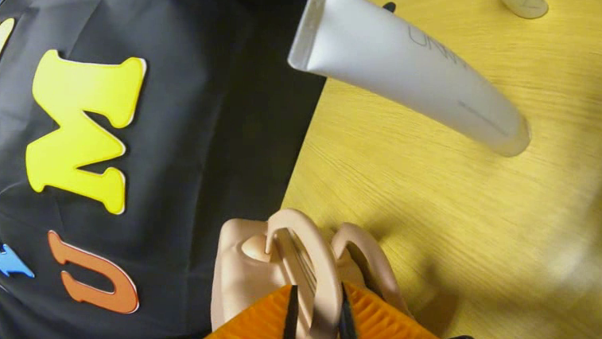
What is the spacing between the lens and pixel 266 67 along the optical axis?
0.434 meters

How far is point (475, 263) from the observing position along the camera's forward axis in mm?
169

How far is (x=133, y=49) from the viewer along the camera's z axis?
1.145ft

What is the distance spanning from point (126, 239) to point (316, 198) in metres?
0.451

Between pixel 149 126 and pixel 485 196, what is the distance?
1.710 feet

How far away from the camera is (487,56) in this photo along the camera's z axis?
0.647 feet

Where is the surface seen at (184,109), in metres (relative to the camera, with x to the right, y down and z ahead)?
(-0.213, -0.126, 0.416)

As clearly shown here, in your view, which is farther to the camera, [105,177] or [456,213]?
[105,177]

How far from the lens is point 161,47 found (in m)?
0.365

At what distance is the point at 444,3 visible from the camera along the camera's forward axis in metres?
0.262

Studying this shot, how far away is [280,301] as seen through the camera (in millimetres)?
101

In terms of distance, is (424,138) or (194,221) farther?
(194,221)

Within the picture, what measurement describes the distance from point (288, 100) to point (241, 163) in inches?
6.43

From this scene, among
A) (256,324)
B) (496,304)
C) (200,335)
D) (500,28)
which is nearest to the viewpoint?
(256,324)

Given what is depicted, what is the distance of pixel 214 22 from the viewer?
37.5 cm

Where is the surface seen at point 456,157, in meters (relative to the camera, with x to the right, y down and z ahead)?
(0.160, -0.015, 0.226)

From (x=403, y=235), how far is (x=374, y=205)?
0.229 feet

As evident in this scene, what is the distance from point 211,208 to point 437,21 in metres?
0.554

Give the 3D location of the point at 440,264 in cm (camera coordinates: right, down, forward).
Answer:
(13.4, 10.4, 20.0)

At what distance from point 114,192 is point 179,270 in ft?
0.833

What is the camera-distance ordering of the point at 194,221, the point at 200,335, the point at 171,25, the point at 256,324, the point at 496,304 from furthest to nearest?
the point at 200,335 > the point at 194,221 > the point at 171,25 > the point at 496,304 > the point at 256,324

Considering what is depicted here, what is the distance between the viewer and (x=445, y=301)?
17.8 cm

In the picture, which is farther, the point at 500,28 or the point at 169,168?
the point at 169,168
